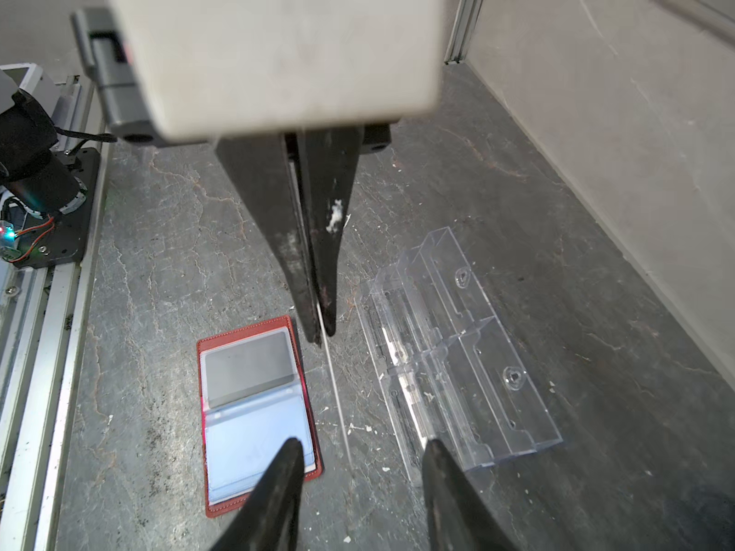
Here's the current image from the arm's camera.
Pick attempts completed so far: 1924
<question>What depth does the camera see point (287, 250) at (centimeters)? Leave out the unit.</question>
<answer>10.7</answer>
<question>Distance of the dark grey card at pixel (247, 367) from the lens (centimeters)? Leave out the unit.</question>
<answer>32.8</answer>
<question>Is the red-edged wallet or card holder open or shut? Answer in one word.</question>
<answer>Open</answer>
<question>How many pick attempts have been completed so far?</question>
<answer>1924 pick attempts</answer>
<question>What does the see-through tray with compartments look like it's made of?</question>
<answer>It seems to be made of clear plastic.</answer>
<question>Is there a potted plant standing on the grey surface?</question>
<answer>No, there isn't.</answer>
